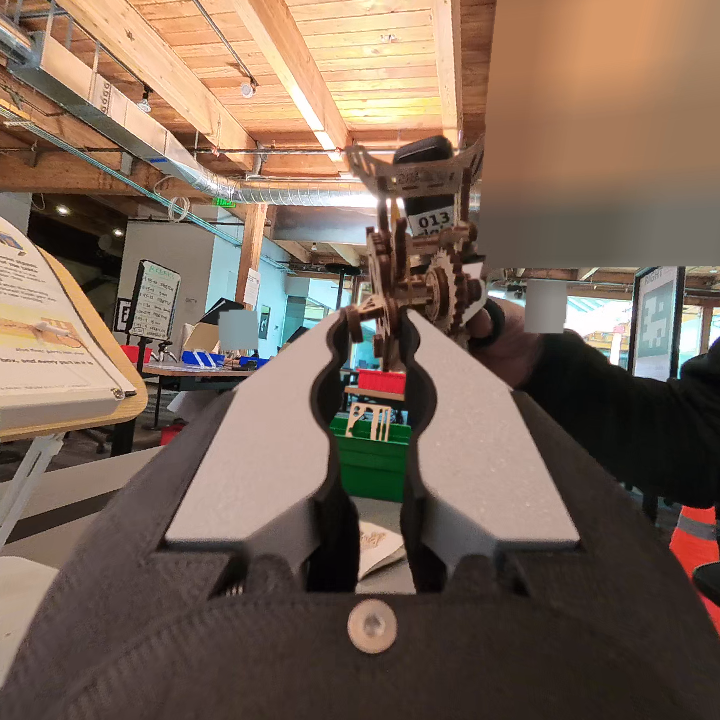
The spot at (280, 638) lies at roughly 1.9 in from the camera.
Between the spot at (715, 500) and the spot at (289, 88), the lens is nearest to the spot at (715, 500).
Measured from the camera, the closer of the spot at (457, 498) and the spot at (456, 195) is the spot at (457, 498).
Measured from the camera, the spot at (114, 14) is 116.2 in away.
The spot at (370, 497) has a depth from the camera of 26.6 in.
distance from the spot at (456, 195) to the spot at (114, 14) is roughly 164.5 in
